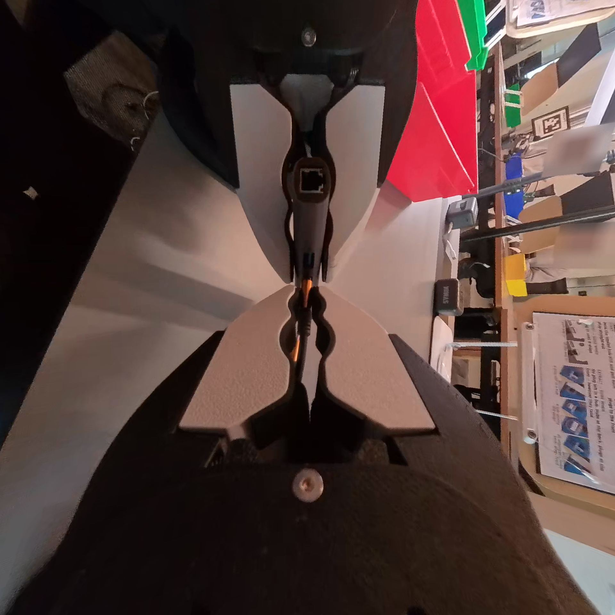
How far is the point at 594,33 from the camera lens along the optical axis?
1.732 meters

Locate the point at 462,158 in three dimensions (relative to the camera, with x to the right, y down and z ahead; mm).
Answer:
(264, -255, 441)

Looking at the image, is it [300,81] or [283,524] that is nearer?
[283,524]

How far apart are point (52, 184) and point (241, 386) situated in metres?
0.177

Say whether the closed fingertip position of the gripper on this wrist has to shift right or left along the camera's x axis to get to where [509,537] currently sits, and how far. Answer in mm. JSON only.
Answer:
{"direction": "right", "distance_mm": 36}

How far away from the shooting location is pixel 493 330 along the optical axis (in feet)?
6.878

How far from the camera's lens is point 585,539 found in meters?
3.031

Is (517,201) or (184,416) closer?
(184,416)

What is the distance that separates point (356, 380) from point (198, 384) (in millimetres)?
46

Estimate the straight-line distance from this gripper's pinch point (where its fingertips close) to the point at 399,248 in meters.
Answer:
0.346

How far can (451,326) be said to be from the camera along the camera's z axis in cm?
67.8

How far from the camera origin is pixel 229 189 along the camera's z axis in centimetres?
19.9

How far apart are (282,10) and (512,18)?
111.8cm

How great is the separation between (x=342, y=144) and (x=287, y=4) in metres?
0.051

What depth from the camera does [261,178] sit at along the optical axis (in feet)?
0.402

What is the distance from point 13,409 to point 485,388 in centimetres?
199.0

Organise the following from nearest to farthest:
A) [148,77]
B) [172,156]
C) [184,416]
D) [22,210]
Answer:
[184,416]
[22,210]
[172,156]
[148,77]

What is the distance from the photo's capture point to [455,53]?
0.400 metres

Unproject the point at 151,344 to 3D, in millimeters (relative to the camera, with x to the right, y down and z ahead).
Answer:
(-95, 22, 156)

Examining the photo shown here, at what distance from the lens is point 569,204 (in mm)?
1567

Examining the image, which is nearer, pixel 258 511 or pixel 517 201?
pixel 258 511

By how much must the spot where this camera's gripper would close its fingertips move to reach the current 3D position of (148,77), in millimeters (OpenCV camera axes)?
(-518, -739, 694)

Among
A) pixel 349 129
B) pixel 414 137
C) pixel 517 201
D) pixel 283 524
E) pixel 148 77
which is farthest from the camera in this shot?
pixel 517 201

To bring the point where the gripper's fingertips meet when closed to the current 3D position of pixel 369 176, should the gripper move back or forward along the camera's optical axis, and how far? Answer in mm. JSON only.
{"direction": "back", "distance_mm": 21}

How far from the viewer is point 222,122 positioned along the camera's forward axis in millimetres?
114

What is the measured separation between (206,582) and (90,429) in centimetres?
13.9

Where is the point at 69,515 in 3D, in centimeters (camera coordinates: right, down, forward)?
(-11.7, 10.3, 12.8)
